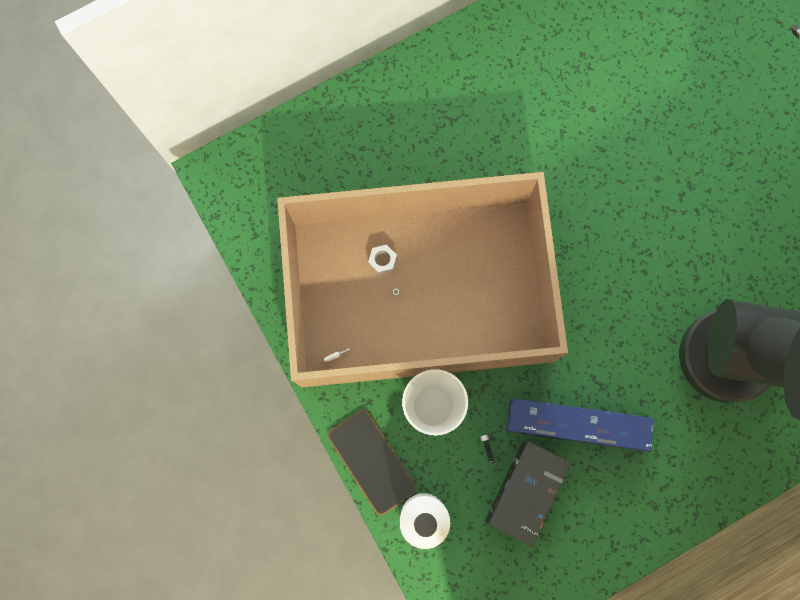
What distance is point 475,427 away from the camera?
49.75 inches

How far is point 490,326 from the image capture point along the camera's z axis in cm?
128.8

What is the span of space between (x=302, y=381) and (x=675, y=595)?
711mm

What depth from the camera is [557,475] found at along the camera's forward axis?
1.190 metres

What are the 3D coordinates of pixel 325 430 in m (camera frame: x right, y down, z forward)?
(-0.111, 0.194, 1.265)

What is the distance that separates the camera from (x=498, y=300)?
1295 millimetres

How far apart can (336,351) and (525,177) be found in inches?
14.96

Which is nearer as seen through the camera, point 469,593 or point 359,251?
point 469,593

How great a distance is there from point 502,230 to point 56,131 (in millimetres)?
1218

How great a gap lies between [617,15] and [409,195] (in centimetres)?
48.6

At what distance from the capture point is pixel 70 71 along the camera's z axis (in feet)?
6.644

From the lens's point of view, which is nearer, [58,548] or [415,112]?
[415,112]

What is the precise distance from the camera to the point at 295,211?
4.091 ft

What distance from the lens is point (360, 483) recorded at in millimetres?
1243

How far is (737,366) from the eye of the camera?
1098 mm

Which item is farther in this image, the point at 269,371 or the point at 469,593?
the point at 269,371

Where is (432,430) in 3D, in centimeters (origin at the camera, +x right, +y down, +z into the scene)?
(4.6, 18.3, 119.5)
